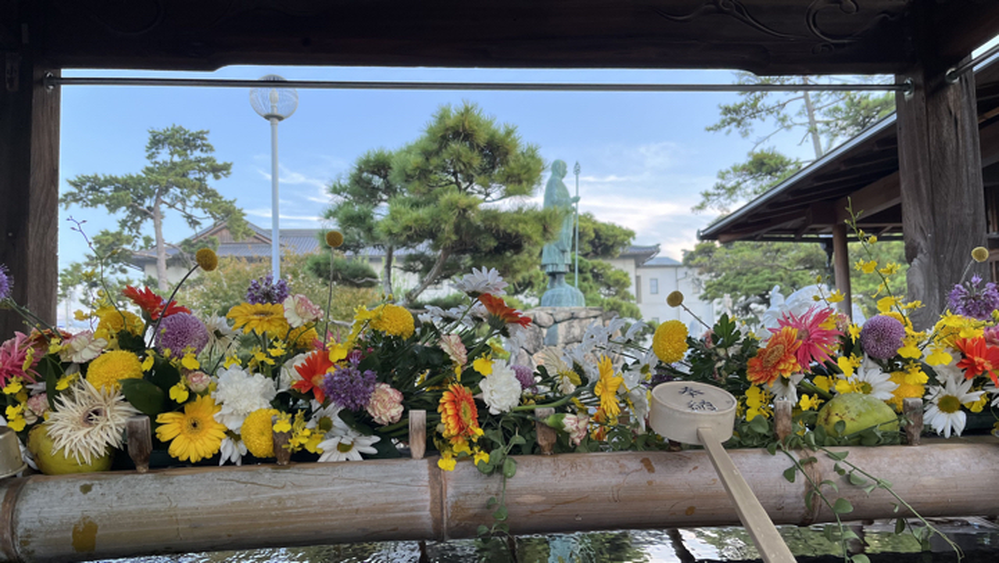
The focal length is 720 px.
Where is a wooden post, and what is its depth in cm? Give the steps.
Location: (940, 185)
Edge pixels: (917, 38), (931, 323)
Size in the image = sqrt((931 - 917)^2 + (323 - 38)^2) = 285 px
Actual size ≈ 75.0 cm
Depth = focal length * actual size / size in the image = 720 * 75.0 / 285 = 189.5 cm
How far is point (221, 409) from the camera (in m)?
1.398
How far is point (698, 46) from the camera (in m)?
1.872
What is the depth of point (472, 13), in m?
1.849
